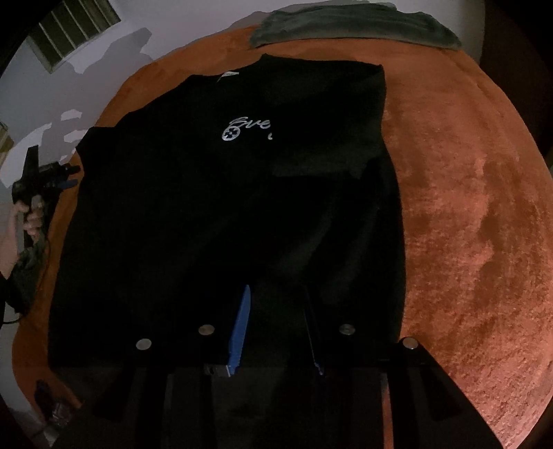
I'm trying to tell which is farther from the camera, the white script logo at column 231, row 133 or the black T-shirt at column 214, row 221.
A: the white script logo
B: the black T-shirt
A
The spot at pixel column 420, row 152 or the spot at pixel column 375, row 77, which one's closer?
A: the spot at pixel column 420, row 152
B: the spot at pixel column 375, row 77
A
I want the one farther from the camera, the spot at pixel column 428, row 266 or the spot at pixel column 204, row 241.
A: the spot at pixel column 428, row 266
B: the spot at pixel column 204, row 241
B
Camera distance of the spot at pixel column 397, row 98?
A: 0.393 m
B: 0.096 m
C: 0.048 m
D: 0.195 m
D
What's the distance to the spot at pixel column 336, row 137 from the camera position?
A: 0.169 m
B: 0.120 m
A
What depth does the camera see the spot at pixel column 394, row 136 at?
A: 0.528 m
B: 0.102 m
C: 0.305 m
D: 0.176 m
D
